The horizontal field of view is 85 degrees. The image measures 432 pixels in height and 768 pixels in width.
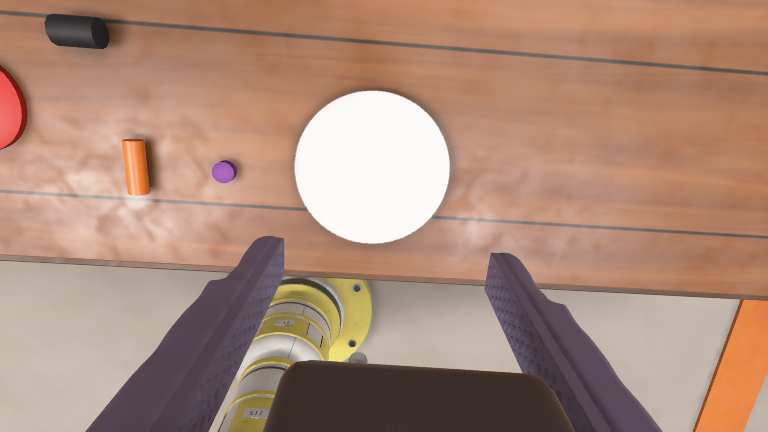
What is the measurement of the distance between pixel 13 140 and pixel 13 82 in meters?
0.046

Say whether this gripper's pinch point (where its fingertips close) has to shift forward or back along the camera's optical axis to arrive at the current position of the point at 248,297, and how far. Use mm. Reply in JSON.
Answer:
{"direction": "back", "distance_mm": 47}

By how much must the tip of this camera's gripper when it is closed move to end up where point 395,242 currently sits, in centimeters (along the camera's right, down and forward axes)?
(0.9, 0.5, 21.2)

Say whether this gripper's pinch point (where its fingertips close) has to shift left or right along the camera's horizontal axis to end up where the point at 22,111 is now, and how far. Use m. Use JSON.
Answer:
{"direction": "left", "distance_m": 0.286}

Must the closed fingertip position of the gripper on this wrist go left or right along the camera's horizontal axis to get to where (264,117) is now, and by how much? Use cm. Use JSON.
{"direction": "left", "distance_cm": 9.9}

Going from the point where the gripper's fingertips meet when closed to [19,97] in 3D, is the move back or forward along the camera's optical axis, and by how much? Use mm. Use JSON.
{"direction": "forward", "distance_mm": 161}

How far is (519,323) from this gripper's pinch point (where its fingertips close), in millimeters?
58

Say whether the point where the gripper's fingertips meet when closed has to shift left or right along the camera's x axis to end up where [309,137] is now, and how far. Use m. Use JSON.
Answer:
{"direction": "left", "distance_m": 0.061}

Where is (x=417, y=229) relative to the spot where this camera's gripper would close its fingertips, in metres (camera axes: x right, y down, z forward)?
(0.028, -0.007, 0.199)

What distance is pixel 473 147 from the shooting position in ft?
1.167

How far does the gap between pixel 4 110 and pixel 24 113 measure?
12 mm

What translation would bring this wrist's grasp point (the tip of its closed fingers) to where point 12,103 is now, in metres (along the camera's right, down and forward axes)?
(-0.290, -0.107, 0.159)

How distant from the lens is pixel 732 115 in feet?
1.161

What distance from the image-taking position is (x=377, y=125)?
0.342 metres

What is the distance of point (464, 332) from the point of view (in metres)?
1.312

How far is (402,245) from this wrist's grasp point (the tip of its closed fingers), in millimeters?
214

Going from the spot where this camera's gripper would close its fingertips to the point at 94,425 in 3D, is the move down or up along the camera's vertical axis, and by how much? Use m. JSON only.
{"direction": "down", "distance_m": 0.018}

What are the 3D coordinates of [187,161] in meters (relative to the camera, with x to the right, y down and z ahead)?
(-0.165, -0.046, 0.352)

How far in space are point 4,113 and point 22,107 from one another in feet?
0.042

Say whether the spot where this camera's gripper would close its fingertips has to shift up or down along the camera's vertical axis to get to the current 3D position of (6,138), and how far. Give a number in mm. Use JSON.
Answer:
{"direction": "up", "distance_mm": 81}
